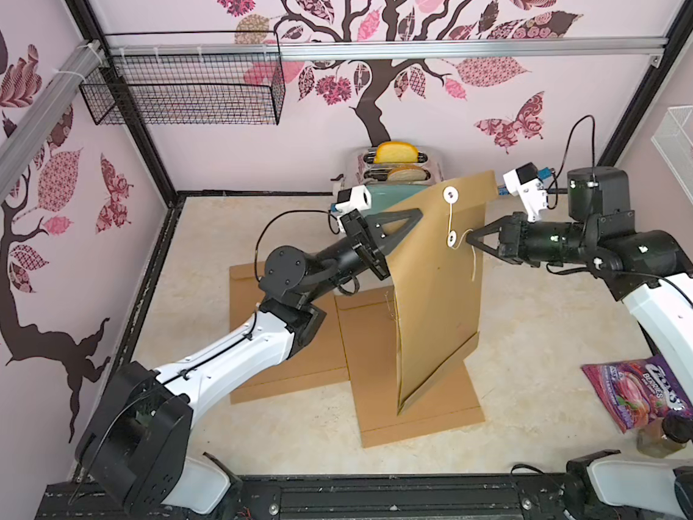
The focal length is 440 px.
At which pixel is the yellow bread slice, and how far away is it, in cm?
(394, 152), 104.3 cm
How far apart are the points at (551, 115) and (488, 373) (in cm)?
64.9
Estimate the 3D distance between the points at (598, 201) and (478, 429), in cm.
51.3
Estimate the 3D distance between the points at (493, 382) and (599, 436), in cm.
20.5
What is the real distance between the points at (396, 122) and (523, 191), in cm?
53.8
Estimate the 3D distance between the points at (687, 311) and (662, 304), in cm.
2.3
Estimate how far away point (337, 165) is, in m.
1.19
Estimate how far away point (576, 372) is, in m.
0.91
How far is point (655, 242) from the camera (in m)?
0.49
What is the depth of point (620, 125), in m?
1.09
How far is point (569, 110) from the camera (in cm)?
109.0
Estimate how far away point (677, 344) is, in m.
0.45
